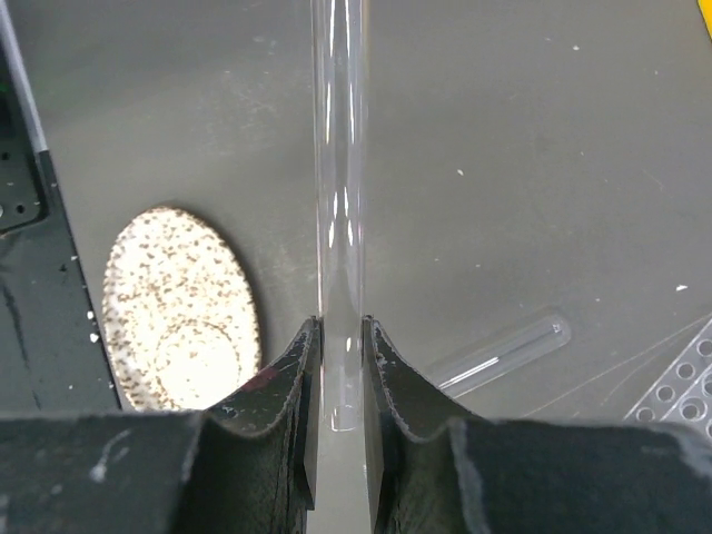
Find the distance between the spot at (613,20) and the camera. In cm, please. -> 27.4 cm
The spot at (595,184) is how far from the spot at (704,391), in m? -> 0.147 m
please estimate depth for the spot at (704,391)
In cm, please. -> 27.1 cm
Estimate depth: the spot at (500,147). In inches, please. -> 11.2 in
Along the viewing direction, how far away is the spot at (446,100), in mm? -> 288 mm
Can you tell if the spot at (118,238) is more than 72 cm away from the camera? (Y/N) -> N
